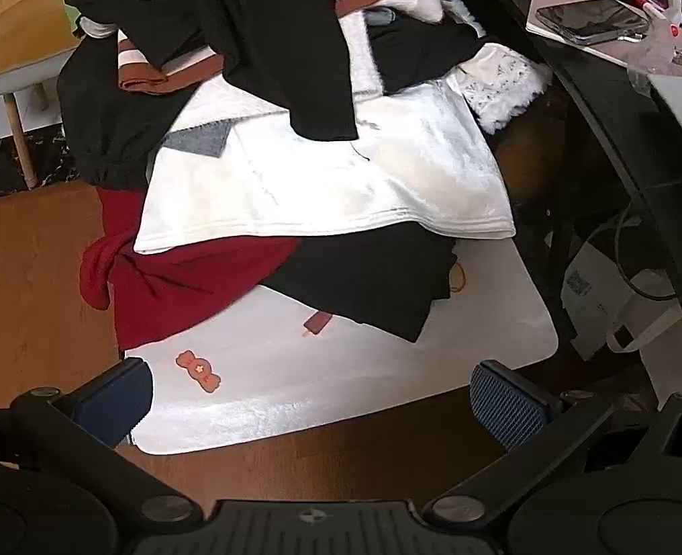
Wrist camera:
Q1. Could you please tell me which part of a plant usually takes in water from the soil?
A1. The roots

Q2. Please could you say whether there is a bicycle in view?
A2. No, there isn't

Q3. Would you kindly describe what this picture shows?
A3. A pile of white, black and dark red clothes lies on a white surface in front of a dark two-jawed gripper, with a phone on a desk at the upper right.

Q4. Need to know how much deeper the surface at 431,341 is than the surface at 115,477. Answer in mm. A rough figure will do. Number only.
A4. 516

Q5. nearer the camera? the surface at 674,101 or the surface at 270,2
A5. surface at 674,101

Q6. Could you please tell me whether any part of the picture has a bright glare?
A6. Yes, on the white surface

